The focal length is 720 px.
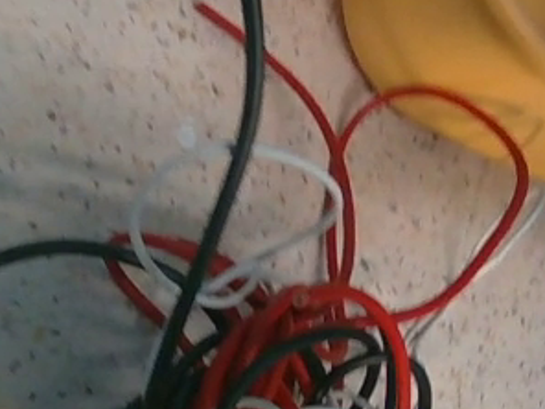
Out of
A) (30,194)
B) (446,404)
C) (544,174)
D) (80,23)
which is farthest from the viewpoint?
(544,174)

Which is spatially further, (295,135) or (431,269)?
(431,269)

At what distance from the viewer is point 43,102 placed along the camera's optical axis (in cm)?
18.0

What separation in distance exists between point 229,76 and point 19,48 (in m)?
0.065

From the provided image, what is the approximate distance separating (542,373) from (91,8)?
20.8 centimetres

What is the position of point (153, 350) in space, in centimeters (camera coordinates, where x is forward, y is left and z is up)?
(18.0, 3.0, -3.7)

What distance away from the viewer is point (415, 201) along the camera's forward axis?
10.18 inches

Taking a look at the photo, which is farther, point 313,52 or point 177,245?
point 313,52

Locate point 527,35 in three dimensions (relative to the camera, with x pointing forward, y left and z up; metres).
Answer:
(0.201, -0.067, 0.045)

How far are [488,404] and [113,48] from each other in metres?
0.174

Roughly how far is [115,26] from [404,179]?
114 millimetres

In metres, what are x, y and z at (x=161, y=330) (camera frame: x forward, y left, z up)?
(0.182, 0.029, -0.033)

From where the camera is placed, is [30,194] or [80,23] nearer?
[30,194]

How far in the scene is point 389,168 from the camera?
0.255 metres

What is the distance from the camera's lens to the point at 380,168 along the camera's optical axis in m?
0.251

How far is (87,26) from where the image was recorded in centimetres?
19.4

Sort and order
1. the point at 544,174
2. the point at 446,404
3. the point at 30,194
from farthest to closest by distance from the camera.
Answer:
the point at 544,174 > the point at 446,404 > the point at 30,194

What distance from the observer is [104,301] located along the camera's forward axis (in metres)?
0.175

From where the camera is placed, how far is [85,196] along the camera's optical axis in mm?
180

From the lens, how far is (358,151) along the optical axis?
0.247 m

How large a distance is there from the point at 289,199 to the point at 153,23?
6.6 cm

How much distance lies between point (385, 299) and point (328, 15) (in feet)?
0.327

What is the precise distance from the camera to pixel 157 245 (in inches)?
7.32
